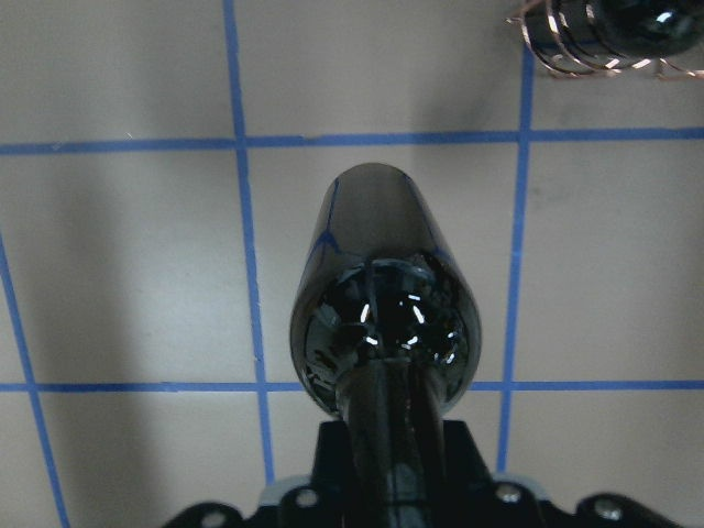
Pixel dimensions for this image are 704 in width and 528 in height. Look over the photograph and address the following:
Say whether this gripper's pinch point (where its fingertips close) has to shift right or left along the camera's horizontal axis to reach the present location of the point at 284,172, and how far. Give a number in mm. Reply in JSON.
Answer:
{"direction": "left", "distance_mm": 76}

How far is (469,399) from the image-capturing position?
50.8 centimetres

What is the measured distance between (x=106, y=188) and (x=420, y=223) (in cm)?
35.1

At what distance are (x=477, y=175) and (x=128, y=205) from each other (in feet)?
1.034

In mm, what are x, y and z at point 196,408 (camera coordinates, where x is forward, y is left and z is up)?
(522, 167, -152)

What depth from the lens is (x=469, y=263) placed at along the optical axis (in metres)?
0.467

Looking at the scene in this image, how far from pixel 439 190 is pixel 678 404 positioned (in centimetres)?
32.4

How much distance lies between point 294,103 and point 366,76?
0.065 m

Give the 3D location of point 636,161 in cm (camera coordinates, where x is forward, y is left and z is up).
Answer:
(43.5, -23.9, 8.6)

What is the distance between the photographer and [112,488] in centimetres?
55.6

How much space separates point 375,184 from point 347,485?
0.175 metres

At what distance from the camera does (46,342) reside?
50.6 centimetres

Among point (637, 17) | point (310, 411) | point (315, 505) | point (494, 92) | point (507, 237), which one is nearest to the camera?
point (315, 505)

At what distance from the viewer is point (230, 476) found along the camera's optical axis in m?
0.545

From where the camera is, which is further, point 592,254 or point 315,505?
point 592,254

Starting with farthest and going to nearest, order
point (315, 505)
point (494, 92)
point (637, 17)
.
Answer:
1. point (494, 92)
2. point (637, 17)
3. point (315, 505)

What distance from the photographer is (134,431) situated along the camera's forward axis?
533 millimetres

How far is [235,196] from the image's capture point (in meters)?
0.456

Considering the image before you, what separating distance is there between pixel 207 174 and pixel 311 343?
315 mm

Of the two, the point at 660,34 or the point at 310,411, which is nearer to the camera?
the point at 660,34

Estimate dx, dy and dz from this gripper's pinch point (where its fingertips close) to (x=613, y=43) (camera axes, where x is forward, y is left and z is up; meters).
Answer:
(0.114, -0.127, 0.178)

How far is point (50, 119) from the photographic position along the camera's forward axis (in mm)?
442

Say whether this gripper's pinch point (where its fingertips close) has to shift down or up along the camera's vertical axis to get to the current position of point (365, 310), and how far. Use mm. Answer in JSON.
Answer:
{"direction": "up", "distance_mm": 43}

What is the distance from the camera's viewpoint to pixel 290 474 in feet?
1.776

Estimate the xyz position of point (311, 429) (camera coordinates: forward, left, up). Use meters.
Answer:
(0.524, 0.048, -0.174)

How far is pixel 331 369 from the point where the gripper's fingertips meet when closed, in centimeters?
3.3

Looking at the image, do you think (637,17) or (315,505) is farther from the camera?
(637,17)
